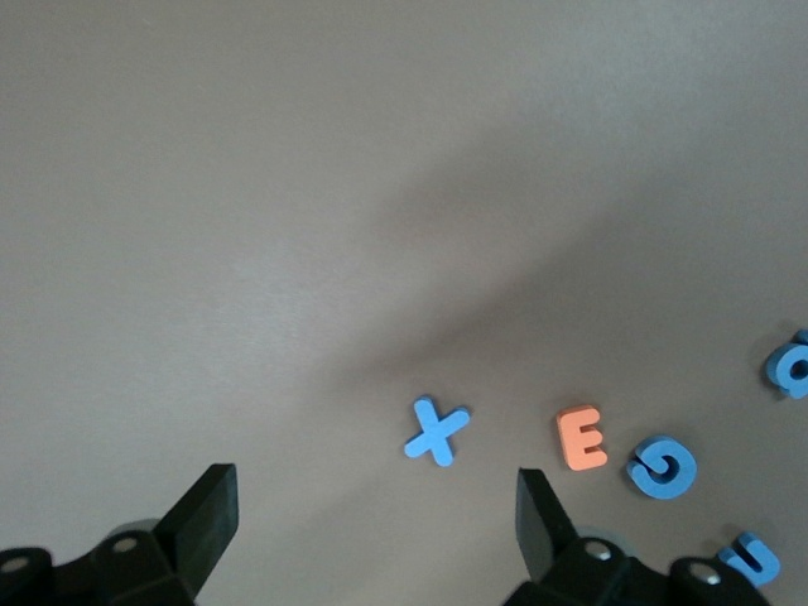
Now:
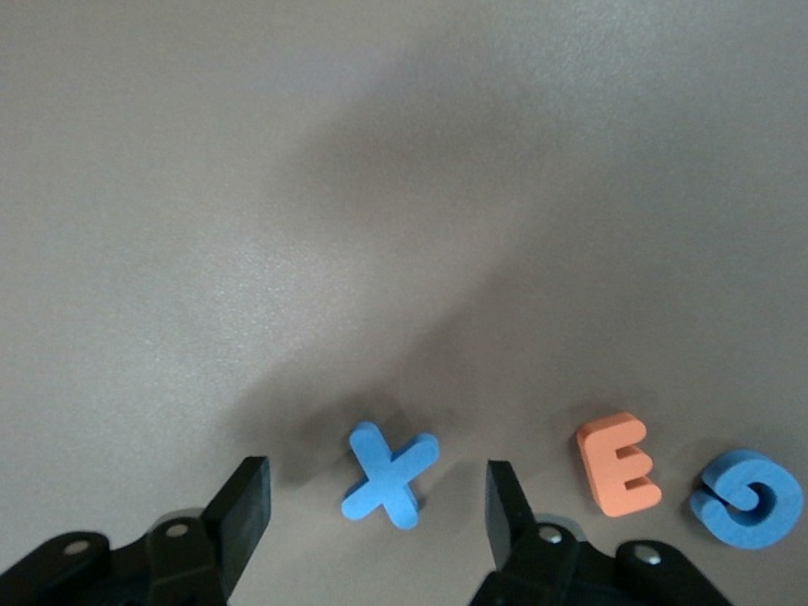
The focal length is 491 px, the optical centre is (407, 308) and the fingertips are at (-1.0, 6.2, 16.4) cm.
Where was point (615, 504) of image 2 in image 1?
[577, 462]
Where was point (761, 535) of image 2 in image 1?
[669, 490]
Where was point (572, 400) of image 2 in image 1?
[555, 394]
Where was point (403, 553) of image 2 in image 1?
[440, 483]
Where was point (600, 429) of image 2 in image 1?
[571, 413]
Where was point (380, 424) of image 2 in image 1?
[433, 398]
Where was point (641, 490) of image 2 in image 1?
[594, 454]
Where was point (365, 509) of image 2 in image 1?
[419, 451]
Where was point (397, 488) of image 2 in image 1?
[441, 439]
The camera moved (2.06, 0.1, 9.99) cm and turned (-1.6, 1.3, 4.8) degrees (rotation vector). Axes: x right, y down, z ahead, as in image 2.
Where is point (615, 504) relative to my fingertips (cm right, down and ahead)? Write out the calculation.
In image 1: (577, 462)
Lens distortion: small
Corrected for the turn = (577, 462) rotated by (1.6, -1.3, -4.8) degrees = (575, 432)
Shift in y = 432 - 504 = -72 px
Pixels from centre = 432 - 308 = 124 px
Depth = (focal length * move down - pixels from centre * move ahead) / shift = (491 * 0.1 - 124 * 9.99) / (-72) = (49.1 - 1238.76) / (-72) = -1189.66 / (-72) = 16.5 cm
Right of the camera = (x - centre x) * depth / focal length = (615 - 407) * 16.5 / 491 = 7.0 cm
Down from the camera = (y - centre y) * depth / focal length = (504 - 308) * 16.5 / 491 = 6.6 cm
From the fingertips = (right, down, depth) - fingertips = (7.0, 6.6, 16.5) - (-1.0, 6.2, 16.4) = (8.0, 0.4, 0.1) cm
Between the fingers? no
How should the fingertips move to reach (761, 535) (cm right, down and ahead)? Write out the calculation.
In image 1: (669, 490)
Lens distortion: small
Corrected for the turn = (669, 490) rotated by (1.6, -1.3, -4.8) degrees = (666, 451)
Shift in x = 666 - 761 = -95 px
Pixels from centre = 666 - 407 = 259 px
Depth = (focal length * move right - pixels from centre * move ahead) / shift = (491 * 2.06 - 259 * 9.99) / (-95) = (1011.46 - 2587.41) / (-95) = -1575.95 / (-95) = 16.6 cm
Right of the camera ~ 12.1 cm
Down from the camera ~ 7.8 cm
From the fingertips = (right, down, depth) - fingertips = (12.1, 7.8, 16.6) - (-1.0, 6.2, 16.4) = (13.1, 1.6, 0.2) cm
Between the fingers? no
